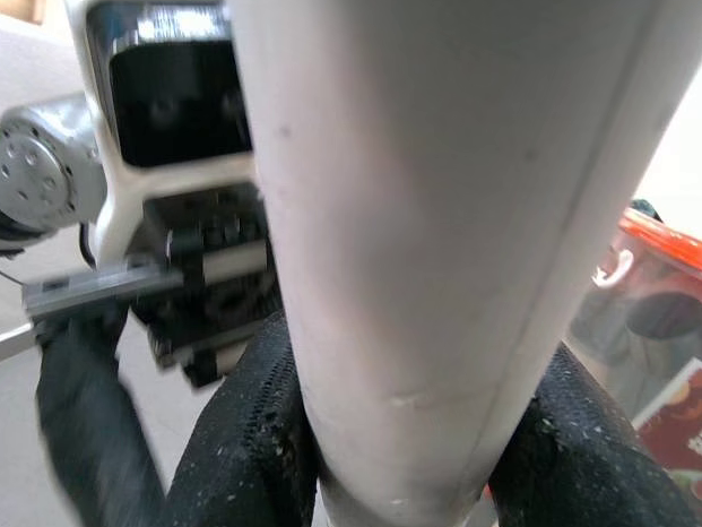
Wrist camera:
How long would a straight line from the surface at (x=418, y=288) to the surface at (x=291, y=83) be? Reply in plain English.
I get 1.4 in.
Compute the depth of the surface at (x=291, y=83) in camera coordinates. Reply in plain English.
2.5 in or so.
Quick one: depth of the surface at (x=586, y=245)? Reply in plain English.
The camera is 2.7 in from the surface at (x=586, y=245).
